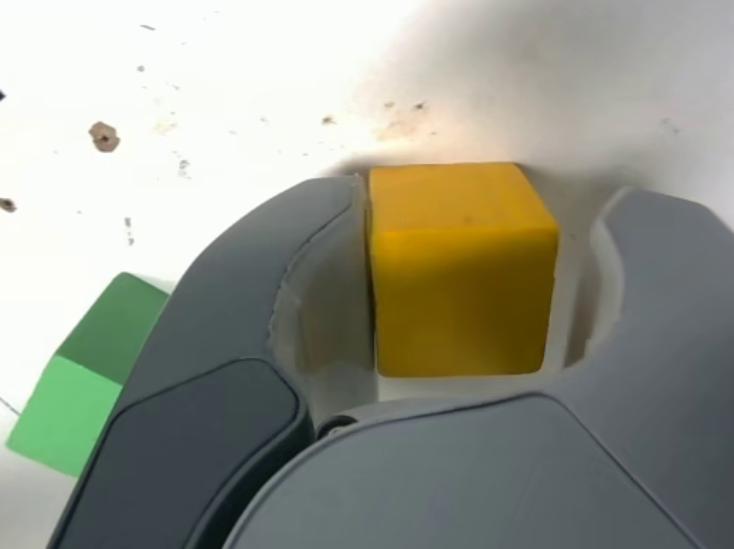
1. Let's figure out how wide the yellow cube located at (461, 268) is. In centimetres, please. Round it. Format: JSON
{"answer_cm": 4}
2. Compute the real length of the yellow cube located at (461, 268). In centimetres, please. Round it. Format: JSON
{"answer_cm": 5}
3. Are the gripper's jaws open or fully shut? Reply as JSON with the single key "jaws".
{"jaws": "open"}
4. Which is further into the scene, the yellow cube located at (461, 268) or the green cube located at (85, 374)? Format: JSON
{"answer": "green cube"}
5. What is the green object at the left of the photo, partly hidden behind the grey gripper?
It is a green block.
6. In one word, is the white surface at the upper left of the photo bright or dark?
Bright
